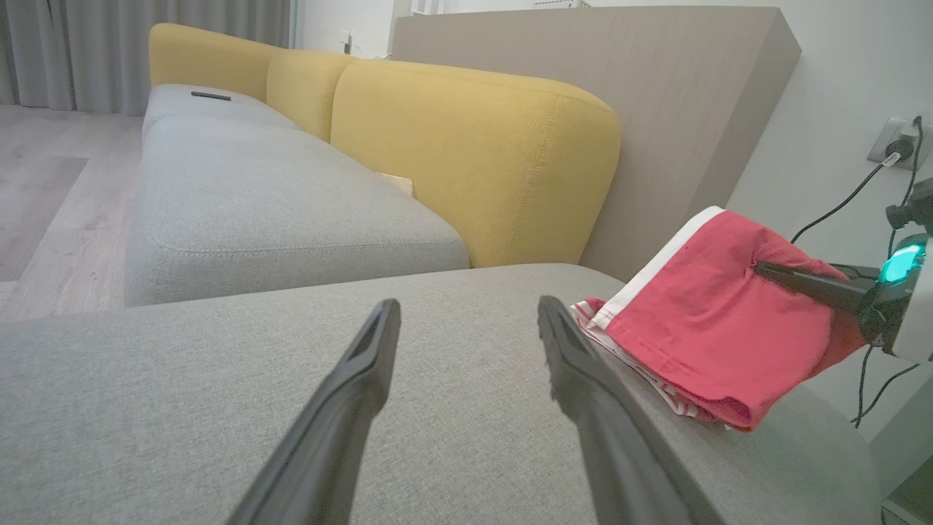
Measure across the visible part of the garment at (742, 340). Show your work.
True size ≈ 15.8 cm
Opposite edges: (668, 242), (784, 394)
Size in the image = sqrt((784 - 668)^2 + (394 - 242)^2) = 191 px
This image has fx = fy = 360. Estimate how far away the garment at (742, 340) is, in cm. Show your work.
Distance from the camera = focal length * true size / size in the image = 360 * 15.8 / 191 = 29.8 cm
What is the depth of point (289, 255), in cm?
53.3
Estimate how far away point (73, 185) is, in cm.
129.1
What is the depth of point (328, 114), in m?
1.48
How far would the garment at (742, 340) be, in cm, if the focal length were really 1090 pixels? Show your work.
Distance from the camera = focal length * true size / size in the image = 1090 * 15.8 / 191 = 90.2 cm
